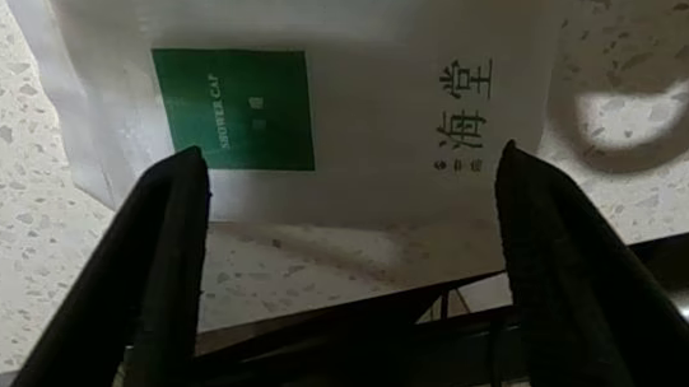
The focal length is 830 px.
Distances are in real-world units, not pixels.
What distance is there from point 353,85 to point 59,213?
3.43 inches

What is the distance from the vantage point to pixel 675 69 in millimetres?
159

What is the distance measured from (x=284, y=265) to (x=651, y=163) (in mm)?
88

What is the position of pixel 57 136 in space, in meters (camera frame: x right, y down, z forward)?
(-0.063, -0.012, 0.177)

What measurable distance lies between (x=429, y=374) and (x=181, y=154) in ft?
0.91

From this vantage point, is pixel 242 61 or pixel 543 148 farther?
pixel 543 148

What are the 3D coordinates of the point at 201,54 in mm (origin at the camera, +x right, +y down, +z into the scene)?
(-26, -25, 149)

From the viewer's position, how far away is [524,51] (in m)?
0.15

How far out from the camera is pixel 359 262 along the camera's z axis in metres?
0.21

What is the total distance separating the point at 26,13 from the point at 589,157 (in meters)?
0.12

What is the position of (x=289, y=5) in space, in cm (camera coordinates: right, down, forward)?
(-1.0, -3.2, 14.2)

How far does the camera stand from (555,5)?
141 millimetres

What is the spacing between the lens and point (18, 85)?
6.53 inches

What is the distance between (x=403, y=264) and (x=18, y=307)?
0.11 metres

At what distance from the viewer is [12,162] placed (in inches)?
7.19

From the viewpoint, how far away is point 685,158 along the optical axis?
0.18 m

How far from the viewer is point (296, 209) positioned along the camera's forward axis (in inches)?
7.20

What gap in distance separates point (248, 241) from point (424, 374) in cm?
21.2

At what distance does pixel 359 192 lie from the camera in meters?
0.17
